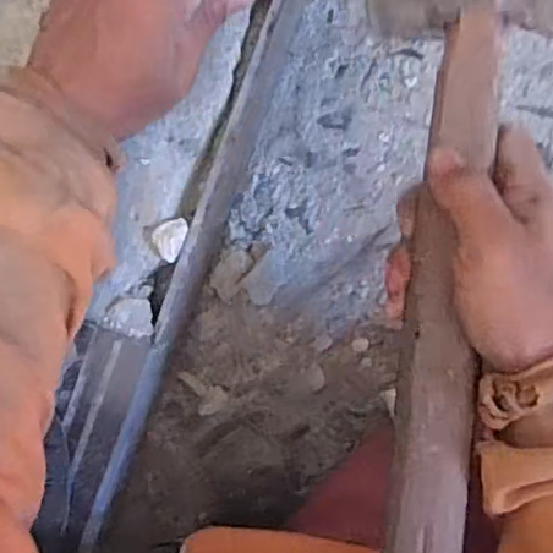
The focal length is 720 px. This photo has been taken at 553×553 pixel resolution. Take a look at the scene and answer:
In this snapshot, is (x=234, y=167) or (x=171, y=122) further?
(x=234, y=167)

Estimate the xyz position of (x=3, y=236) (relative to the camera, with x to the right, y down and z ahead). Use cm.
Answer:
(-13.0, -1.9, 33.8)

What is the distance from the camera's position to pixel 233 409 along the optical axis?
1.857 ft

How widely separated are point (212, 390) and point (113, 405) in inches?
6.81

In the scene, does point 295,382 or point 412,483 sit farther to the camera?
point 295,382

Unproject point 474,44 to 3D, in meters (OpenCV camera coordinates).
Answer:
(0.089, -0.105, 0.346)

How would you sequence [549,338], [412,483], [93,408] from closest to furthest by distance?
1. [549,338]
2. [412,483]
3. [93,408]

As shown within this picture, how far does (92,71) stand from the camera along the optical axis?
1.101 ft

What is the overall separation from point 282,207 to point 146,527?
0.909 ft

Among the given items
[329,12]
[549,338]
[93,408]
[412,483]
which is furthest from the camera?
[329,12]

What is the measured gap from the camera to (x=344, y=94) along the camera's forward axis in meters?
0.558

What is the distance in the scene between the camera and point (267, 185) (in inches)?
21.95

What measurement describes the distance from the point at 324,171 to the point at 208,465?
0.814ft

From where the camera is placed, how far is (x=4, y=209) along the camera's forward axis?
33.9cm

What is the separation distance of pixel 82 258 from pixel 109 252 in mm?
22

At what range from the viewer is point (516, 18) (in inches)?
13.84

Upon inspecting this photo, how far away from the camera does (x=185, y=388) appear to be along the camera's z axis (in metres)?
0.563

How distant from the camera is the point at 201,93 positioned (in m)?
0.399

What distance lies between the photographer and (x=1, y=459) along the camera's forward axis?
1.103 ft

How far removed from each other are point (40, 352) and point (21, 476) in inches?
2.49

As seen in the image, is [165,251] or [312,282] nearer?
[165,251]

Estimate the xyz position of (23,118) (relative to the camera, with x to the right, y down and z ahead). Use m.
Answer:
(-0.117, -0.073, 0.335)

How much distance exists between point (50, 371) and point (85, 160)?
10.8 centimetres
